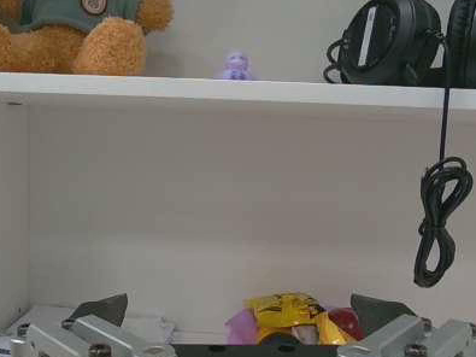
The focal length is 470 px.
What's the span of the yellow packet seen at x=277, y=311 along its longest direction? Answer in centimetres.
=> 8.5
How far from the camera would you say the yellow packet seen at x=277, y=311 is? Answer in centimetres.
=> 59.6
